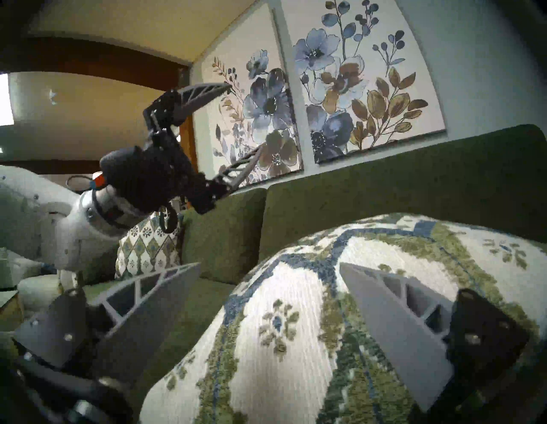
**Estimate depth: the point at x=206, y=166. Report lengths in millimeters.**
1844 millimeters

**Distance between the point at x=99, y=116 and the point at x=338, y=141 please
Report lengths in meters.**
3.099 meters

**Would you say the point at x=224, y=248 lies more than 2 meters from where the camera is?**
no

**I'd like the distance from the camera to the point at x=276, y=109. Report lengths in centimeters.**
123.7 centimeters

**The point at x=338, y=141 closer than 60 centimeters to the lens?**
no

